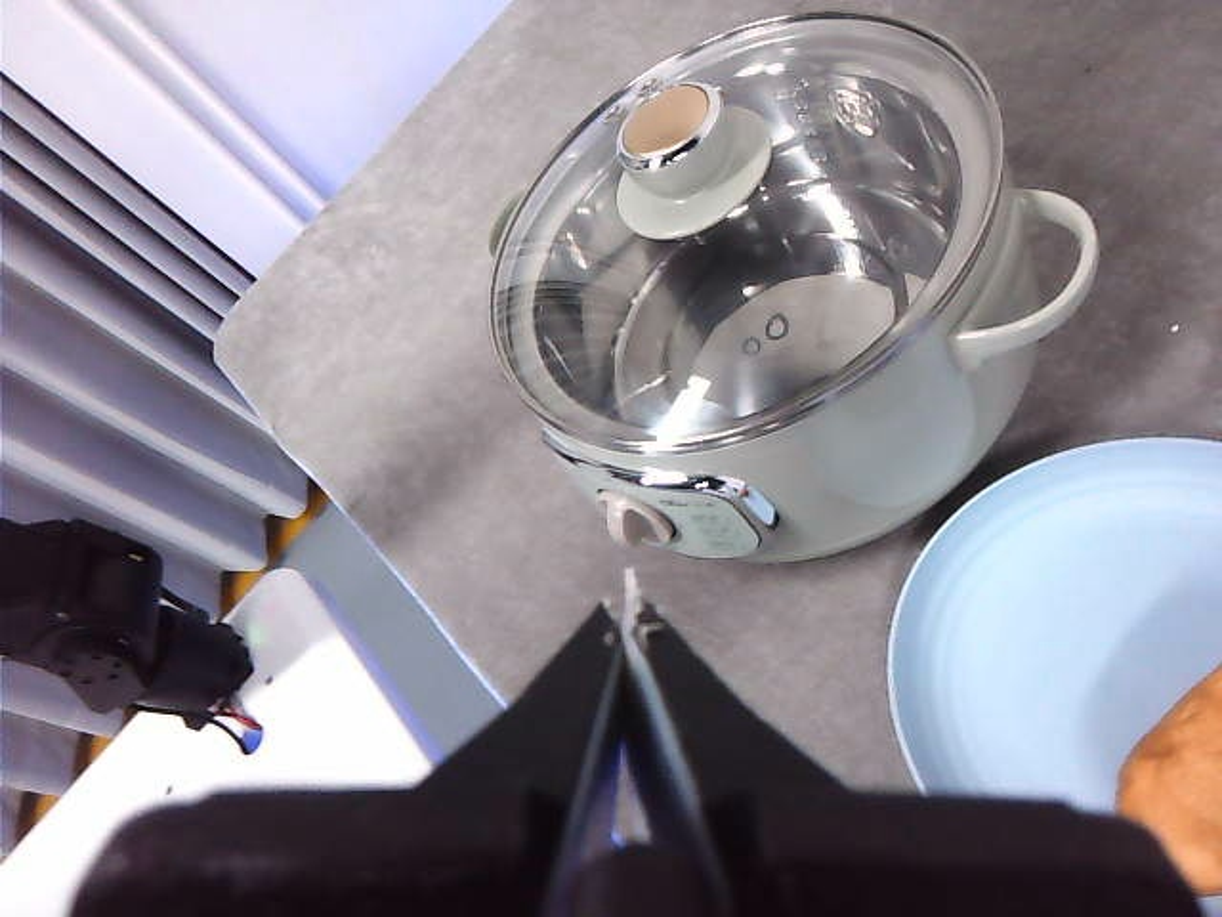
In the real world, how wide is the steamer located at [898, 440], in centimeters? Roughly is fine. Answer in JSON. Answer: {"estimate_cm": 22}
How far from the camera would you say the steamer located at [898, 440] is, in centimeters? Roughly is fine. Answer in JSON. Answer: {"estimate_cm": 35}
